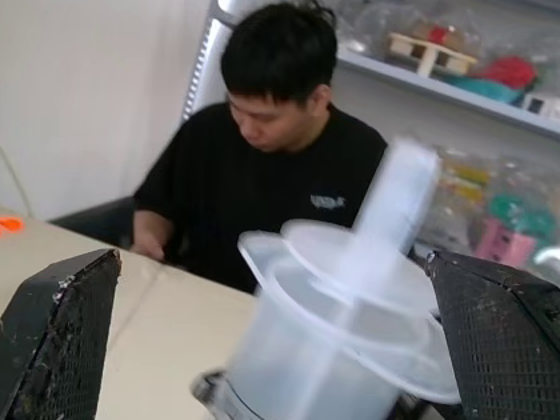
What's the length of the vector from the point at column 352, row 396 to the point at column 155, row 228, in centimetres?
93.5 cm
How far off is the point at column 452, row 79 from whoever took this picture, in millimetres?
1582 mm
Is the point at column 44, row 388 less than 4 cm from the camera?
no
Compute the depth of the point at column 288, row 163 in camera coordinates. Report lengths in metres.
0.984 m
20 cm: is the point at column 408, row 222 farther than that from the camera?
no
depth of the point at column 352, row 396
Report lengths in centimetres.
14.4 cm
